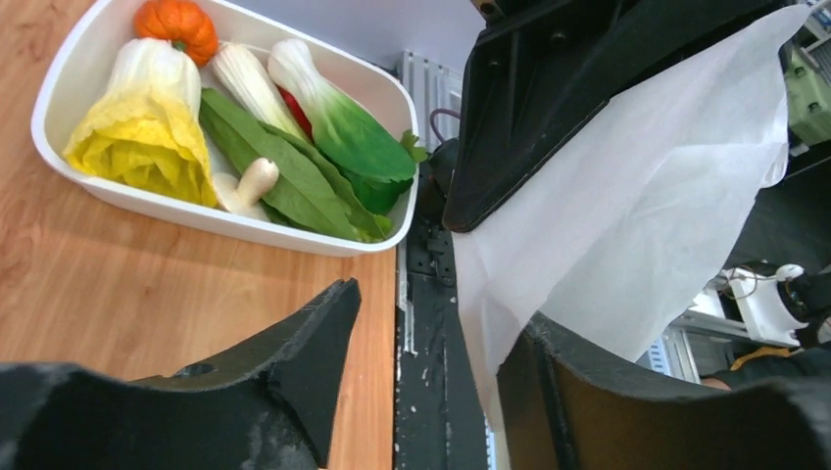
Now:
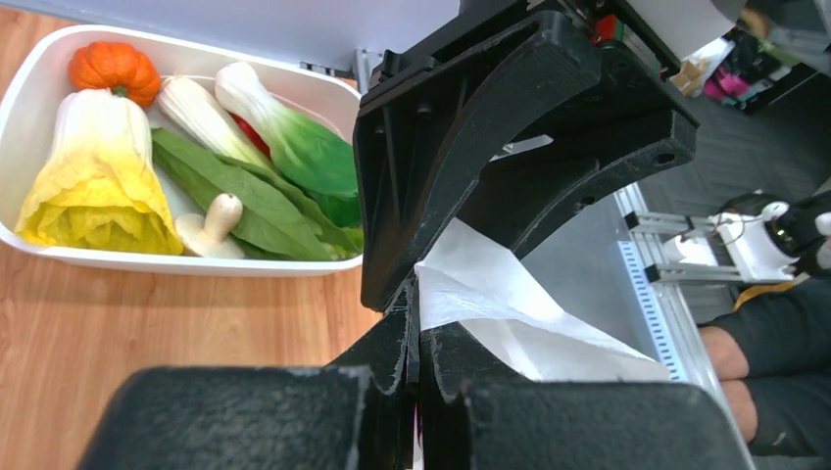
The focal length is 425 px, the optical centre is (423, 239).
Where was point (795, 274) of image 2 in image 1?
[800, 342]
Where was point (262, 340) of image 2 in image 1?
[274, 310]
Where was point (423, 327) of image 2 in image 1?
moved
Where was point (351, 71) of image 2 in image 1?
[395, 71]
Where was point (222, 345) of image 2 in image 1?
[235, 308]
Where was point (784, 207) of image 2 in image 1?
[799, 269]
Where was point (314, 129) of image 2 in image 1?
[358, 113]
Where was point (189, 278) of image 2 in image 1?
[213, 236]
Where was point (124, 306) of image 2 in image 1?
[146, 253]
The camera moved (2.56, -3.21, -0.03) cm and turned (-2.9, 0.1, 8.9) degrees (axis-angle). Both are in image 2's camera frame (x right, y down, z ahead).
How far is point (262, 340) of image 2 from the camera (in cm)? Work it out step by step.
Same point in image 1: (274, 310)
Lens distortion: small
Without the rotation = (274, 310) rotated by (2.9, -0.1, -8.9) degrees = (285, 310)
Parallax in y = 310 − 340 = -30 px
Pixels from centre = 310 − 239 = 71 px
Depth = (focal length × move down − pixels from centre × move ahead) / parallax = (425 × (-3.21) − 71 × (-0.03)) / (-30) = (-1364.25 − (-2.13)) / (-30) = -1362.12 / (-30) = 45.4 cm
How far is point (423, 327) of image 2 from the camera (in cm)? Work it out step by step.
Same point in image 1: it moved, so can't triangulate
Depth by eye ≈ 10.0 cm
